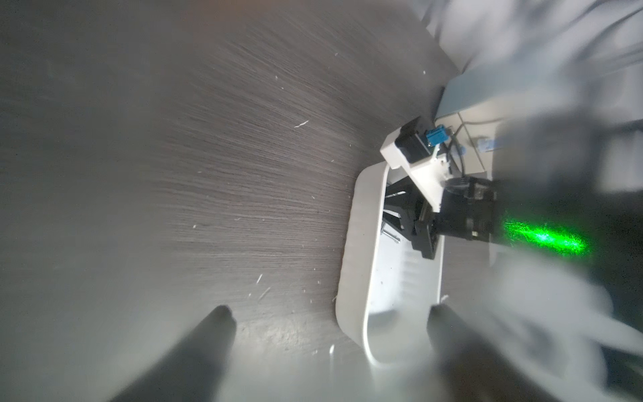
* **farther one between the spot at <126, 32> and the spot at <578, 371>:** the spot at <578, 371>
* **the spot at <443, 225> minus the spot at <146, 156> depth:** 5.8 cm
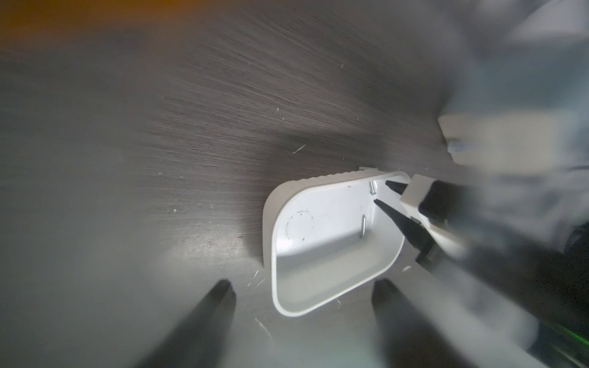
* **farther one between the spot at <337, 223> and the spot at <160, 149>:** the spot at <337, 223>
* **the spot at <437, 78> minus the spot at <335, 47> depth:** 12.5 cm
